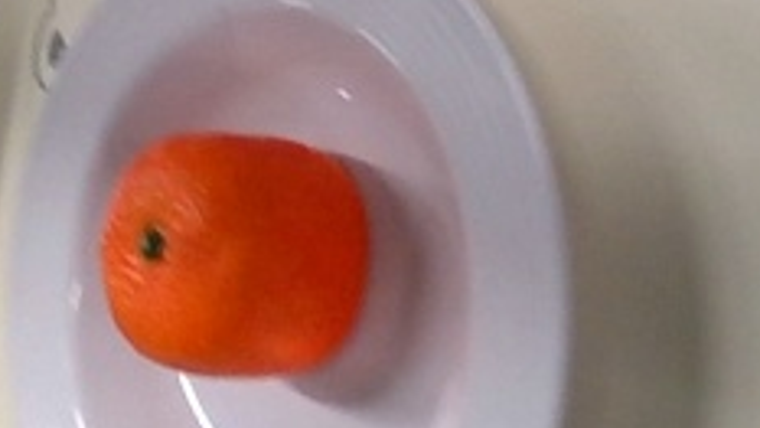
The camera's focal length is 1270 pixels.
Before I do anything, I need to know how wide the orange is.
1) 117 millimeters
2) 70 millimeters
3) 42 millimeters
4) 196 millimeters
2
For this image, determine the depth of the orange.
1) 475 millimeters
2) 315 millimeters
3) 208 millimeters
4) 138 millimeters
2
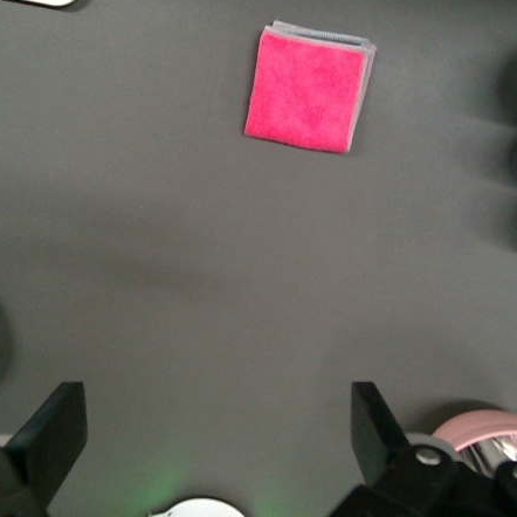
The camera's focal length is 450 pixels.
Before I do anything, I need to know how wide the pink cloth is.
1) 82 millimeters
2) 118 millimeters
2
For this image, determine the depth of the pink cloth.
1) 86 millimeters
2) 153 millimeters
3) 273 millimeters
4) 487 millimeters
4
